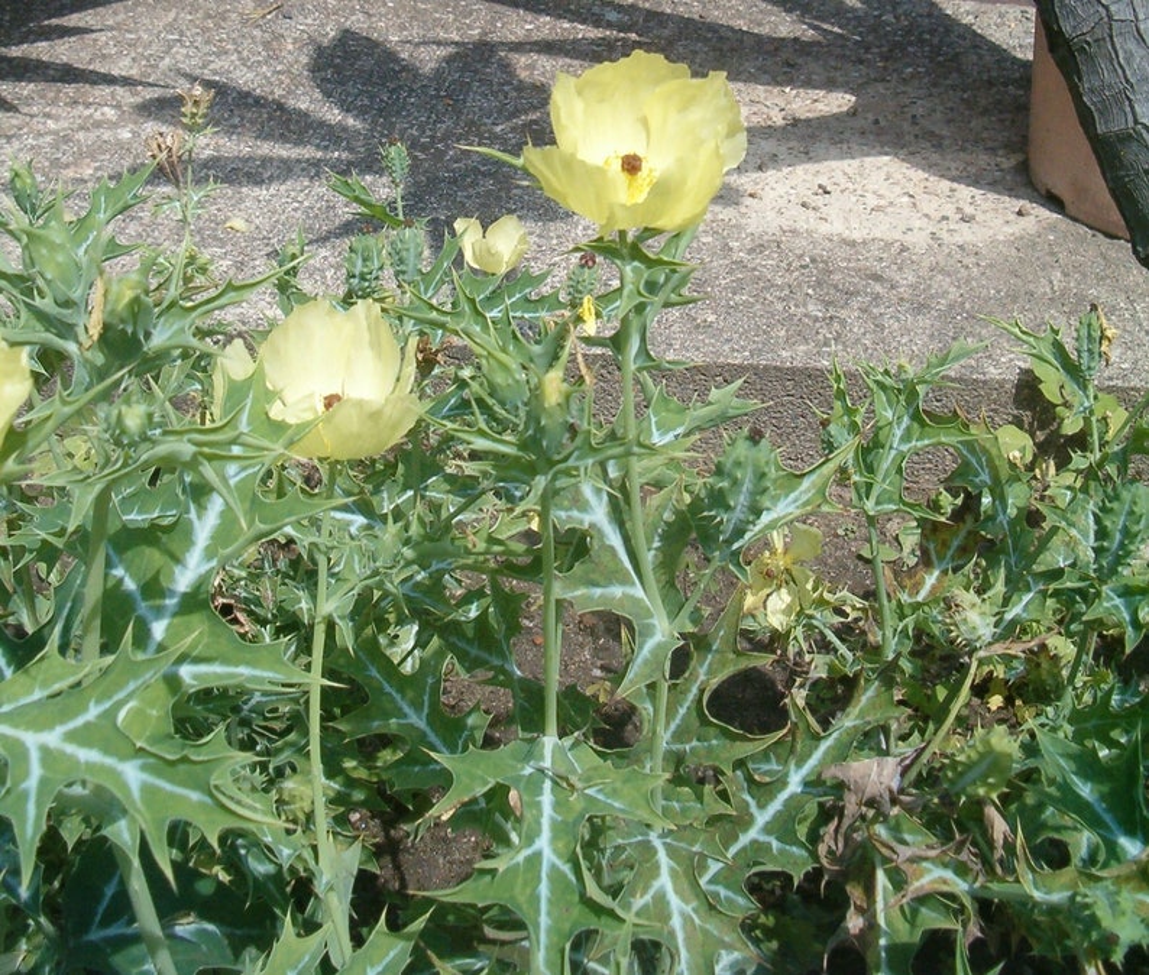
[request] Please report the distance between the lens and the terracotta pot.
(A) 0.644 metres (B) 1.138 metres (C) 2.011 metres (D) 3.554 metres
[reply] B
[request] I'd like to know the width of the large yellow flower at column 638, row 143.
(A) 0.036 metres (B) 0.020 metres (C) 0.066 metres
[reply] C
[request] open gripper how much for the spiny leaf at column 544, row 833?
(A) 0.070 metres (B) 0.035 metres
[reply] A
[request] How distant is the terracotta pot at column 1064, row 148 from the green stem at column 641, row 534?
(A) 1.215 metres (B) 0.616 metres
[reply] B
